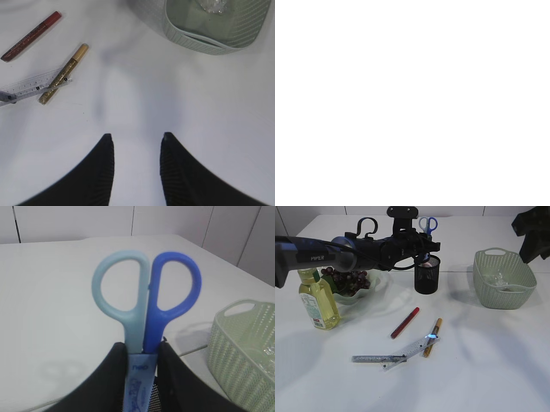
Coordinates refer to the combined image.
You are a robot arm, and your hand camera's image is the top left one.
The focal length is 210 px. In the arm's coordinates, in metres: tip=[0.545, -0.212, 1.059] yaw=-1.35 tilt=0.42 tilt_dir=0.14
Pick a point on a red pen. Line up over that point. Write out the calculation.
Red pen: pixel (31, 36)
Going straight down, the gripper lands at: (128, 107)
Offset right in the image ≈ -0.173 m
Offset up in the image ≈ 0.131 m
Image right, in the arm's axes = (cos(yaw), sin(yaw)) = (cos(-1.35), sin(-1.35)) = (0.219, -0.976)
Image up, in the arm's axes = (-sin(yaw), cos(yaw)) = (0.976, 0.219)
Move = offset right × image right + offset up × image up = -0.173 × (0.219, -0.976) + 0.131 × (0.976, 0.219) = (0.090, 0.198) m
Target = tip + move = (0.545, -0.212) + (0.090, 0.198) = (0.635, -0.014) m
Distance to move = √(0.090² + 0.198²) = 0.217 m
Lined up to begin with (within 0.02 m)? 0.217 ≥ 0.02, so no
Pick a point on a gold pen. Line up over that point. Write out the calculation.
Gold pen: pixel (63, 73)
Going straight down, the gripper lands at: (128, 107)
Offset right in the image ≈ -0.115 m
Offset up in the image ≈ 0.064 m
Image right, in the arm's axes = (cos(yaw), sin(yaw)) = (cos(-1.35), sin(-1.35)) = (0.219, -0.976)
Image up, in the arm's axes = (-sin(yaw), cos(yaw)) = (0.976, 0.219)
Move = offset right × image right + offset up × image up = -0.115 × (0.219, -0.976) + 0.064 × (0.976, 0.219) = (0.037, 0.126) m
Target = tip + move = (0.545, -0.212) + (0.037, 0.126) = (0.582, -0.086) m
Distance to move = √(0.037² + 0.126²) = 0.131 m
Lined up to begin with (within 0.02 m)? 0.131 ≥ 0.02, so no
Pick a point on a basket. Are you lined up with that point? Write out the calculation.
Basket: pixel (206, 38)
Going straight down, the gripper lands at: (128, 107)
Offset right in the image ≈ 0.112 m
Offset up in the image ≈ 0.105 m
Image right, in the arm's axes = (cos(yaw), sin(yaw)) = (cos(-1.35), sin(-1.35)) = (0.219, -0.976)
Image up, in the arm's axes = (-sin(yaw), cos(yaw)) = (0.976, 0.219)
Move = offset right × image right + offset up × image up = 0.112 × (0.219, -0.976) + 0.105 × (0.976, 0.219) = (0.127, -0.086) m
Target = tip + move = (0.545, -0.212) + (0.127, -0.086) = (0.672, -0.298) m
Distance to move = √(0.127² + (-0.086)²) = 0.153 m
Lined up (within 0.02 m)? 0.153 ≥ 0.02, so no
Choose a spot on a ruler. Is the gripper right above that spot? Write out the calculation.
Ruler: pixel (32, 86)
Going straight down, the gripper lands at: (128, 107)
Offset right in the image ≈ -0.172 m
Offset up in the image ≈ 0.041 m
Image right, in the arm's axes = (cos(yaw), sin(yaw)) = (cos(-1.35), sin(-1.35)) = (0.219, -0.976)
Image up, in the arm's axes = (-sin(yaw), cos(yaw)) = (0.976, 0.219)
Move = offset right × image right + offset up × image up = -0.172 × (0.219, -0.976) + 0.041 × (0.976, 0.219) = (0.002, 0.177) m
Target = tip + move = (0.545, -0.212) + (0.002, 0.177) = (0.547, -0.035) m
Distance to move = √(0.002² + 0.177²) = 0.177 m
Lined up (within 0.02 m)? 0.177 ≥ 0.02, so no
